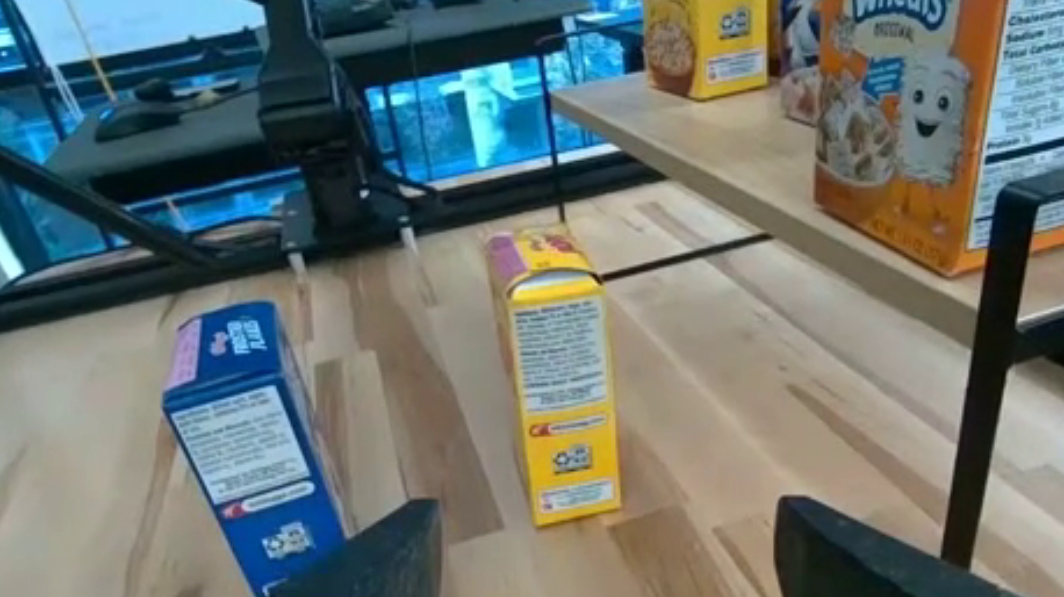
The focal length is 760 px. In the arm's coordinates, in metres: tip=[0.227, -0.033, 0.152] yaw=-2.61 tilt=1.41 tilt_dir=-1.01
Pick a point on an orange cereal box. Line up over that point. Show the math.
Orange cereal box: at (967, 63)
Where the gripper would land: below the picture
Offset right in the picture ≈ 0.096 m
Offset up in the picture ≈ 0.112 m
Picture right, in the arm's axes = (cos(yaw), sin(yaw)) = (cos(-2.61), sin(-2.61)) = (-0.862, -0.507)
Picture up, in the arm's axes = (-sin(yaw), cos(yaw)) = (0.507, -0.862)
Move = offset right · picture right + offset up · picture up = 0.096 · (-0.862, -0.507) + 0.112 · (0.507, -0.862) = (-0.026, -0.145) m
Target = tip + move = (0.227, -0.033) + (-0.026, -0.145) = (0.201, -0.178) m
Distance to move = √((-0.026)² + (-0.145)²) = 0.147 m
Lined up already (within 0.02 m)? 0.147 ≥ 0.02, so no
